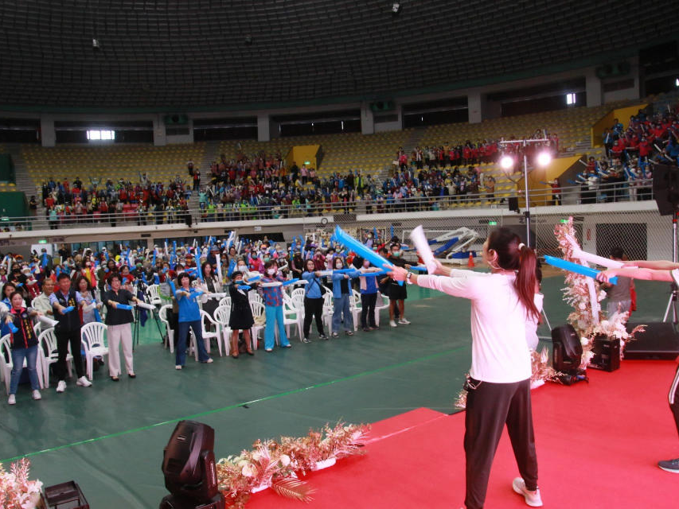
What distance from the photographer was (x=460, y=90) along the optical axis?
96.3 ft

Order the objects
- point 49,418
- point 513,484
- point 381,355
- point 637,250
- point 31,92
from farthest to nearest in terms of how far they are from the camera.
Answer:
point 31,92
point 637,250
point 381,355
point 49,418
point 513,484

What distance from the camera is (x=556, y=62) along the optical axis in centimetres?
2523

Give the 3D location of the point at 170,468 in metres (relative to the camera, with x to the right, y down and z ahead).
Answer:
(-0.91, 1.16, 2.70)

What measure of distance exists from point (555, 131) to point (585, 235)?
9632 mm

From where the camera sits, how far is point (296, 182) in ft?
86.9

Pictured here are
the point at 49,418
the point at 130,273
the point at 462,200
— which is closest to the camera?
the point at 49,418

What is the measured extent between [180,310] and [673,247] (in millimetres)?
6914

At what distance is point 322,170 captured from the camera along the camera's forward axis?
29445 millimetres

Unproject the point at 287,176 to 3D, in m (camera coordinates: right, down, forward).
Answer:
(-2.81, -4.21, 27.10)

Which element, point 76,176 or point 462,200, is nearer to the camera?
point 462,200

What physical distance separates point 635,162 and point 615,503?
16995 millimetres

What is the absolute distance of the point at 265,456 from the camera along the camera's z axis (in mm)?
3501

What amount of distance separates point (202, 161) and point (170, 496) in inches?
1162

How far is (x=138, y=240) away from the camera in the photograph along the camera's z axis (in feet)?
78.1

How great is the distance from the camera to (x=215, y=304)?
874 cm

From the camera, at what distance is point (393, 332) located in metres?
9.51

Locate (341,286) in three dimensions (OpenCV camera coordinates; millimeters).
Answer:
(28, 598, 9274)

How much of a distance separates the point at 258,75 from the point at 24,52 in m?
11.0

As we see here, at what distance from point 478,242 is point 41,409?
18.2 meters

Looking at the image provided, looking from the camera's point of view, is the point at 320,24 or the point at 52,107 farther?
the point at 52,107

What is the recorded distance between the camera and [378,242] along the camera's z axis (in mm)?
18626

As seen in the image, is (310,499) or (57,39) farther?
(57,39)
